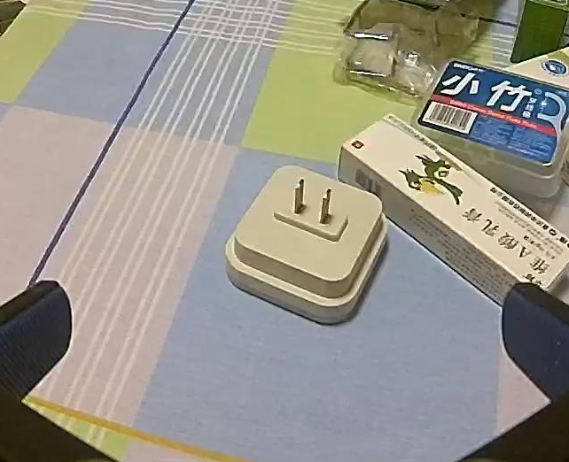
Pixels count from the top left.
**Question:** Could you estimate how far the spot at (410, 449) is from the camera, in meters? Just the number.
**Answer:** 0.263

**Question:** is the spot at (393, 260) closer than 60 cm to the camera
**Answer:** yes

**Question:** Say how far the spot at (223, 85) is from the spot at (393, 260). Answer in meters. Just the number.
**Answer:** 0.159

